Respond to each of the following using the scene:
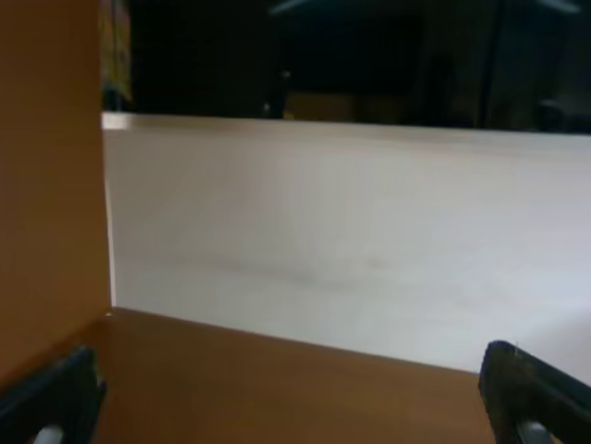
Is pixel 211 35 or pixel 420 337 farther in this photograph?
pixel 211 35

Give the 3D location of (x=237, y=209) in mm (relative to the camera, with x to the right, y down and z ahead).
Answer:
(-103, -23, 709)

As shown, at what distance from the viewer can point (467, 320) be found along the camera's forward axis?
0.646 metres

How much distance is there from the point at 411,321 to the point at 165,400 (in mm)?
403

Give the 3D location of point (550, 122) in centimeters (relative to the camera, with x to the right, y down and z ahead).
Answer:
(39.7, -15.4, 61.4)

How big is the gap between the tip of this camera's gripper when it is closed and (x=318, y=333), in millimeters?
641

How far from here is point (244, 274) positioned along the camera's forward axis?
727 mm

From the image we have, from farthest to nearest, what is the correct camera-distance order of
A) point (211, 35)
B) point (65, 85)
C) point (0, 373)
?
point (211, 35)
point (65, 85)
point (0, 373)

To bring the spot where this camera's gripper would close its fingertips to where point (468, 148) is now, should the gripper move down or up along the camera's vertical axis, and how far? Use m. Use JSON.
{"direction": "up", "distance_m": 0.144}

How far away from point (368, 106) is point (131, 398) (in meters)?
0.581

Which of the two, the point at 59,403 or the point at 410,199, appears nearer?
the point at 59,403

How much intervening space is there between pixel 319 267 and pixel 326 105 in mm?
279

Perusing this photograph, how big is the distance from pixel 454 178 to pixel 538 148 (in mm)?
120

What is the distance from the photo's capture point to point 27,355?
619 millimetres

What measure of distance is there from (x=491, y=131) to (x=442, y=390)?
0.400 m

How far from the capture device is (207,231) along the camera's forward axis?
731 mm

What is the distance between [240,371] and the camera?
632 millimetres

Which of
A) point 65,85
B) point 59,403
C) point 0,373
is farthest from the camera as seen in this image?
point 65,85

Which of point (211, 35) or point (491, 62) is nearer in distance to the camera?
point (491, 62)

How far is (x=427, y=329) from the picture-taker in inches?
26.18

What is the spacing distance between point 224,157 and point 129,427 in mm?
430

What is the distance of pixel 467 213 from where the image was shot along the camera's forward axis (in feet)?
2.025

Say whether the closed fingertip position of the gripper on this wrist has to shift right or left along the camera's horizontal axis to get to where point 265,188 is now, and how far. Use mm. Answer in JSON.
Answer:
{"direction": "left", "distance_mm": 51}

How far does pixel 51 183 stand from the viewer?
635 mm

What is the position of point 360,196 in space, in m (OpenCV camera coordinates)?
(0.105, -0.041, 0.653)

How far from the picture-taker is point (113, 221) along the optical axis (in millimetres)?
781

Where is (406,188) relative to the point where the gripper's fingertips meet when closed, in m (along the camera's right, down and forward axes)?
(0.177, -0.087, 0.537)
